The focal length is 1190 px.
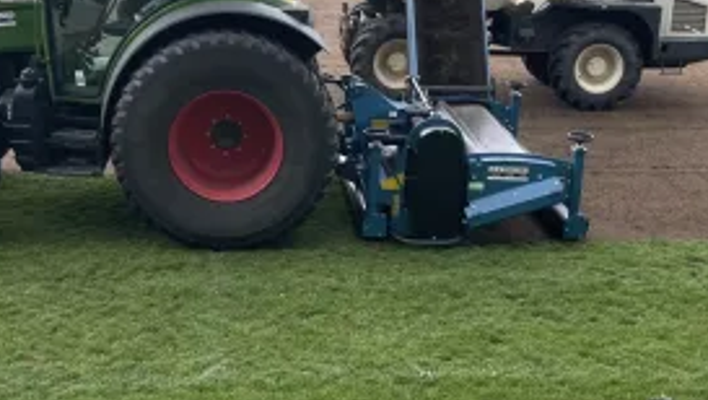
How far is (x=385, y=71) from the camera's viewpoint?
11.6 m

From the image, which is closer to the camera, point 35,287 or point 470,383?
point 470,383

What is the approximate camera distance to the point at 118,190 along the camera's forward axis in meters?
8.54

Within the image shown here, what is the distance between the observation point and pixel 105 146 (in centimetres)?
737

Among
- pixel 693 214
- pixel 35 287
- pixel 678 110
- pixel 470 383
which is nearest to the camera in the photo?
pixel 470 383

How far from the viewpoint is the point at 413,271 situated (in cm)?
710

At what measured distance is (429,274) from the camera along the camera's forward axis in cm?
706

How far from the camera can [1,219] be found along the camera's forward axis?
25.8ft

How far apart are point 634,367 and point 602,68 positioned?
6.50m

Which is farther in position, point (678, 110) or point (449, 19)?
point (678, 110)

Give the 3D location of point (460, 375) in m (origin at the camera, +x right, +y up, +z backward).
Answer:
(0.52, -0.85, -5.74)

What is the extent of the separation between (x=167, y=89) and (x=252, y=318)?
154 centimetres

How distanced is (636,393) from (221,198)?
9.58 ft

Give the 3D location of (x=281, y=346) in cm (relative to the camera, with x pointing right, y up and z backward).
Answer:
(-37, -74, -602)

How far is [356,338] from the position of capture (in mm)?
6122

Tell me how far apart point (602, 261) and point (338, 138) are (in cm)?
185

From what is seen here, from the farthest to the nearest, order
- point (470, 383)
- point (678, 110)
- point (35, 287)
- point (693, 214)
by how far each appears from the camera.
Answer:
point (678, 110)
point (693, 214)
point (35, 287)
point (470, 383)

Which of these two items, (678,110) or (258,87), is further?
(678,110)

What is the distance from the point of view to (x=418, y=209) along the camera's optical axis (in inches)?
292

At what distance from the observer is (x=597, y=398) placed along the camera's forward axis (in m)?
5.55

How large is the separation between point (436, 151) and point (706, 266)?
1.83 meters

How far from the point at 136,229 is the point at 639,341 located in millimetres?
3337

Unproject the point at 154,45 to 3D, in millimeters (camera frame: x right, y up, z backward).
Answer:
(-1198, 926, -7159)
